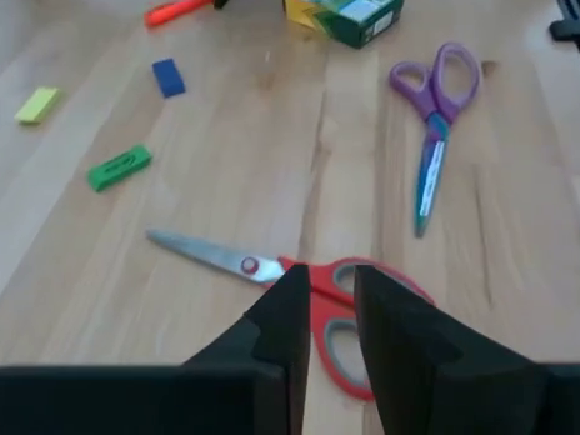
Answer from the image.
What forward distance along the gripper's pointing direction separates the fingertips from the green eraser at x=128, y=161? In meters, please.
about 0.213m

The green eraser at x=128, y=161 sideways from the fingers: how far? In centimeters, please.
14.2cm left

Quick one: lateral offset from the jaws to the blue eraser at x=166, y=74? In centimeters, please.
13.3cm left

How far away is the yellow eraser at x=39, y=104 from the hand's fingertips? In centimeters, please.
about 37.0cm

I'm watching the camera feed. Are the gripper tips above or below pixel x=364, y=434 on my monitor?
above

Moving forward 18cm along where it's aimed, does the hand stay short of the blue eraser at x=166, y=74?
yes

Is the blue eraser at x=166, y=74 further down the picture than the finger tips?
no

